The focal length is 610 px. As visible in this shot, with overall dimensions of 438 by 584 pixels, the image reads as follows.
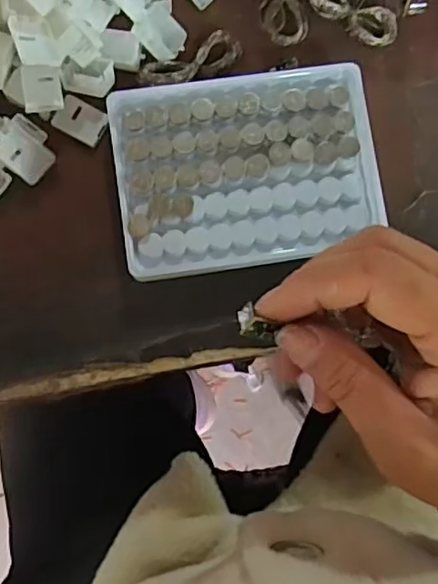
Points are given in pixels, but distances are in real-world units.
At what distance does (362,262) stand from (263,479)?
0.401 m

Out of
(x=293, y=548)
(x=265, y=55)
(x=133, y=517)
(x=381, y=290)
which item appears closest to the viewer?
(x=381, y=290)

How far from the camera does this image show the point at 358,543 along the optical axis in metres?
0.288

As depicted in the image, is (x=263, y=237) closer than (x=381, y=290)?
No

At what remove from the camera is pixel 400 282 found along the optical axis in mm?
202

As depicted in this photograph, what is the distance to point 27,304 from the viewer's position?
0.311 meters

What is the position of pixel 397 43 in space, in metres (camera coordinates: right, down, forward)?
(0.099, -0.138, 0.337)

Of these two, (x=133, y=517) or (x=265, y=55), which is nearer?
(x=265, y=55)

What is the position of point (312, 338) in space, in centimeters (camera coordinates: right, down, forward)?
(3.4, 1.7, 22.3)

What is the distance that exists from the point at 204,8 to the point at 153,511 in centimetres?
30.2

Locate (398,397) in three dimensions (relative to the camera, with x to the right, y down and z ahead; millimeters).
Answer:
(62, 36, 218)

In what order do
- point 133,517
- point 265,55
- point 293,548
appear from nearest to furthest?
point 293,548 < point 265,55 < point 133,517

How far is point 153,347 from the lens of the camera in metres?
0.317

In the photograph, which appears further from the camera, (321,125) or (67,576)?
(67,576)

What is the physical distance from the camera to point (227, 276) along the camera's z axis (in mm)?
318

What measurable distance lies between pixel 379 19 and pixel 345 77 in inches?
1.84

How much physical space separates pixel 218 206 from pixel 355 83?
95 mm

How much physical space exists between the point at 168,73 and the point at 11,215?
11.2 centimetres

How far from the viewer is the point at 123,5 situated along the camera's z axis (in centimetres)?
29.8

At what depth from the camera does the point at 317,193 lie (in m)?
0.309

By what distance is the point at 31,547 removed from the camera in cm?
45.3

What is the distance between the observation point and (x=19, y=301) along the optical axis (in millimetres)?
311

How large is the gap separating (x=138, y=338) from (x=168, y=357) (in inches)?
0.70
